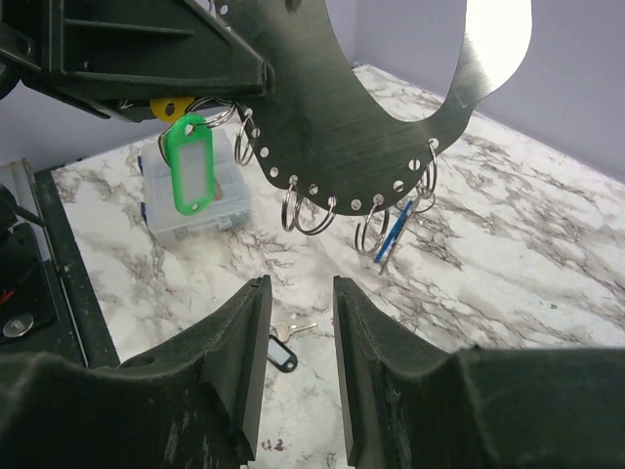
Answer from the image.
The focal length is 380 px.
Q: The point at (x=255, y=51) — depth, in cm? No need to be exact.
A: 16 centimeters
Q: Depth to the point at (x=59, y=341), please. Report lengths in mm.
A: 413 millimeters
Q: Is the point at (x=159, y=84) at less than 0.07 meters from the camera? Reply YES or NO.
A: NO
